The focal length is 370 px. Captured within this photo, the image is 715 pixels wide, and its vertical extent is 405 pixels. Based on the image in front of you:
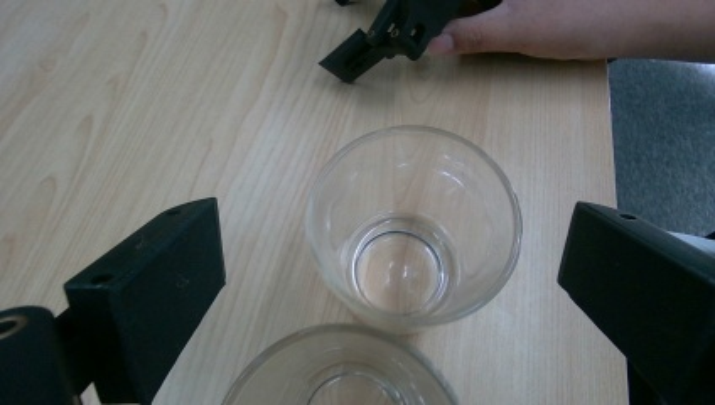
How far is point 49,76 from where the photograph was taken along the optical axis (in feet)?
0.90

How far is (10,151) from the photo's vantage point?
0.25m

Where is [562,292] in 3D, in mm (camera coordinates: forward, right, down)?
(195, 110, 48)

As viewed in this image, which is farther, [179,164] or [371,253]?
[179,164]

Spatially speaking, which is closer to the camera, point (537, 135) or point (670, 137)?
point (537, 135)

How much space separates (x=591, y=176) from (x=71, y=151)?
0.34 m

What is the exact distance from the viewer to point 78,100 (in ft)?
0.86

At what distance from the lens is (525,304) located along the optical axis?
193 mm

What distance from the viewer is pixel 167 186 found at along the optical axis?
23.0 centimetres

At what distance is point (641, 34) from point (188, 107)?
0.975 ft

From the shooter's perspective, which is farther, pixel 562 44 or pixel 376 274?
pixel 562 44

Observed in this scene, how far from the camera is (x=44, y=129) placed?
0.831 feet

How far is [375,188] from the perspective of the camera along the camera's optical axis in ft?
0.61

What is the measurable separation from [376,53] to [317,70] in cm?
5.8

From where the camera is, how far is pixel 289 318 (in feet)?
0.64

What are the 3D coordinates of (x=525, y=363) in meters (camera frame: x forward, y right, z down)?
(0.181, 0.084, 0.080)

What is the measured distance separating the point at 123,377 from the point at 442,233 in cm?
16.7
